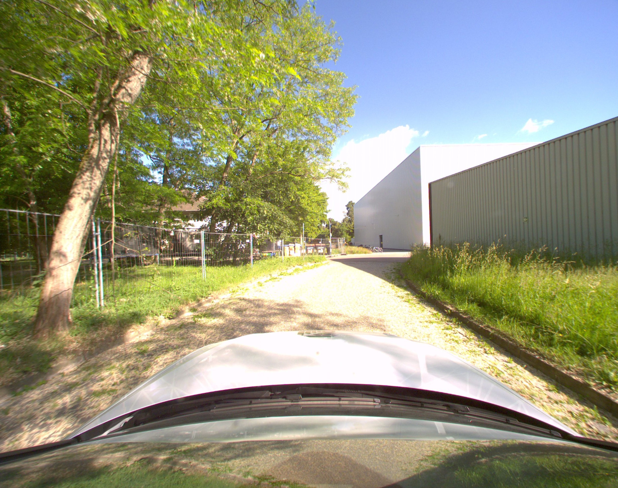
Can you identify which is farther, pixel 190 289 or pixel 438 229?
pixel 438 229

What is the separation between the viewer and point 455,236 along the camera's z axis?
46.8 feet

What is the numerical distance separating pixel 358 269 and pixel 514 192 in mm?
7731

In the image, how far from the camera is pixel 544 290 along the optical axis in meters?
4.12

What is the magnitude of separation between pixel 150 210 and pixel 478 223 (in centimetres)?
1583

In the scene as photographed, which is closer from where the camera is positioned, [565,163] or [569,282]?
[569,282]

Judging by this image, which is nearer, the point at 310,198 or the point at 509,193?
the point at 509,193

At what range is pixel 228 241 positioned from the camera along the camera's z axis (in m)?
13.9

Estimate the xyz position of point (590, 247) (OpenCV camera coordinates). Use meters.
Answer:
(7.64, 0.13, 6.36)

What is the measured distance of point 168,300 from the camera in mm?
5364

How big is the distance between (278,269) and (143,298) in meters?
7.52

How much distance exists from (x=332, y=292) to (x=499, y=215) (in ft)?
31.6

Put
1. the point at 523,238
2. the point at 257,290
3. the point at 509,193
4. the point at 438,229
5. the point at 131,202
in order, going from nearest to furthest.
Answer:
1. the point at 257,290
2. the point at 523,238
3. the point at 509,193
4. the point at 438,229
5. the point at 131,202

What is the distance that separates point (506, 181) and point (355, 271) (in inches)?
312

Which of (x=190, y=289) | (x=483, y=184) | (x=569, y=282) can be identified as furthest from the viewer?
(x=483, y=184)

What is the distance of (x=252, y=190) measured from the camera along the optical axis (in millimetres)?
13104

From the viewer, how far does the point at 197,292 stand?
21.1ft

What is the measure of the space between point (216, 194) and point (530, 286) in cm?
1305

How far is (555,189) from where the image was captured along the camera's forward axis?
8427mm

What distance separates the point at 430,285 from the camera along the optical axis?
22.3ft

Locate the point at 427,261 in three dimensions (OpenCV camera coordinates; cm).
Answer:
(427, 69, 867)

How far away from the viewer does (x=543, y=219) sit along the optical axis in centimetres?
889

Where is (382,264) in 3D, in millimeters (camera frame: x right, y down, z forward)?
(4518, 1426, 15086)
